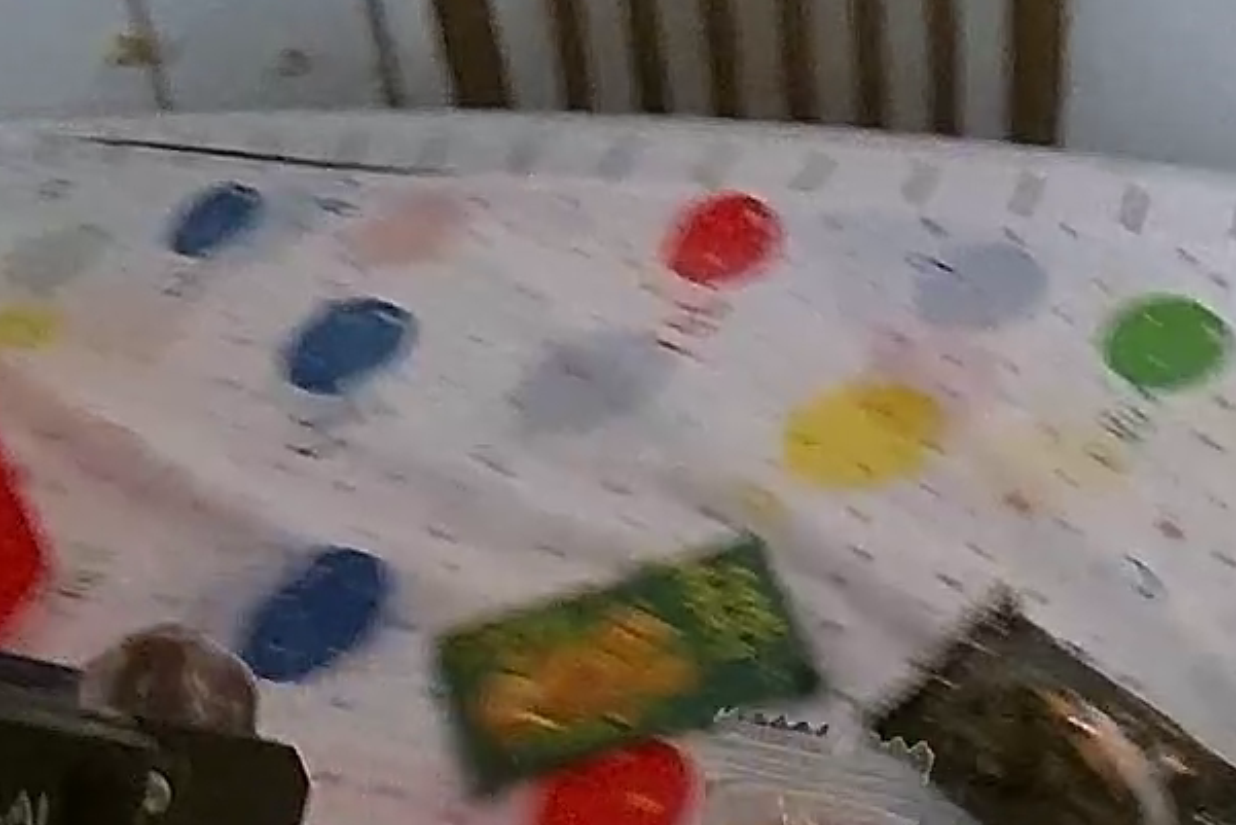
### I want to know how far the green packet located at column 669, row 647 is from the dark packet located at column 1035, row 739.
9.5 centimetres

